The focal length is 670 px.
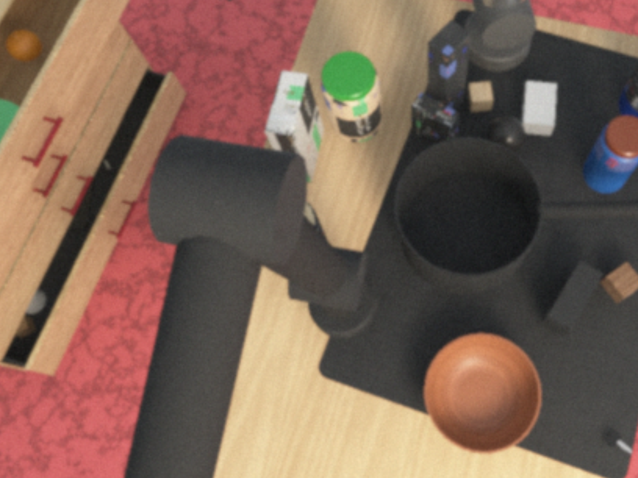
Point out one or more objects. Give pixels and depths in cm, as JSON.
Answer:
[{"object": "box", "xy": [448, 64], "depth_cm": 89.7}, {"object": "block", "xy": [621, 281], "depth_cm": 89.6}, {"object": "jar", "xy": [616, 153], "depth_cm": 85.8}]

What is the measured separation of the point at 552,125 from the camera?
3.238 ft

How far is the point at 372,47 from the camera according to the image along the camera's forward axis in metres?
1.112

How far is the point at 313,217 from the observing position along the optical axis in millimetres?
897

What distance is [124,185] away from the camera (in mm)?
1826

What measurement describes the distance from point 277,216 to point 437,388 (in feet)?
1.882

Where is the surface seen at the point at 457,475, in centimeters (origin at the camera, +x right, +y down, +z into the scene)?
(18.4, 31.5, 89.1)

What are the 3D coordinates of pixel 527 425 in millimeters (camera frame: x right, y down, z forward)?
(270, 244, 857)

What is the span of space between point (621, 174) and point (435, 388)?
1.305 ft

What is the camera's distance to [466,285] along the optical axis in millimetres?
900

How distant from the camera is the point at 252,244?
0.419m

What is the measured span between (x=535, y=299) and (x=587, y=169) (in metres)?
0.211

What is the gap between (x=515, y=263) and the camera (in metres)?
0.853

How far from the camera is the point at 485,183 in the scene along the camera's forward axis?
100.5 centimetres
